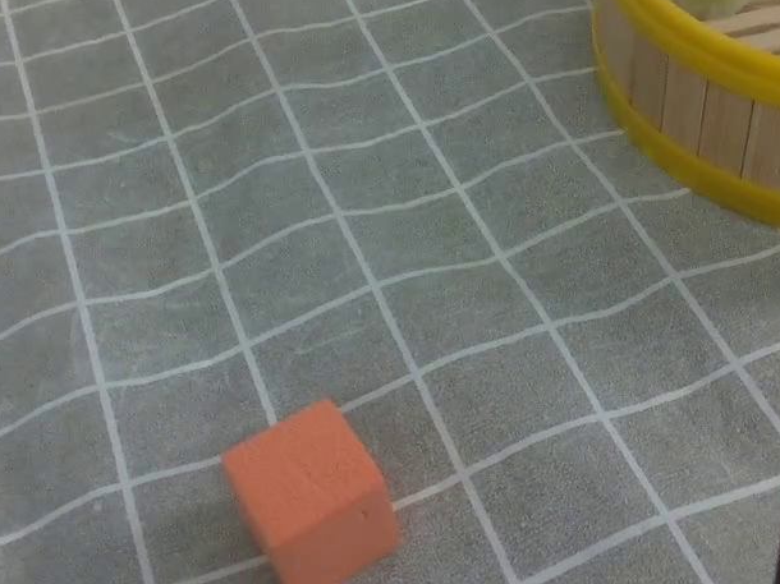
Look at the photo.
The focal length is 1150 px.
### How wide is the orange cube where the fingers would close on it, in cm?
About 3.8 centimetres, judging by the image.

